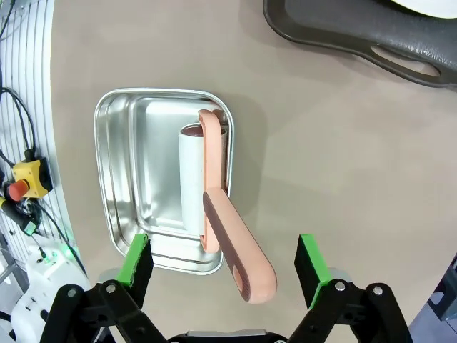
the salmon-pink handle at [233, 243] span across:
2.1 cm
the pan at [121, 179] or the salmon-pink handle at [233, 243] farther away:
the pan
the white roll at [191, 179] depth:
22.9 cm
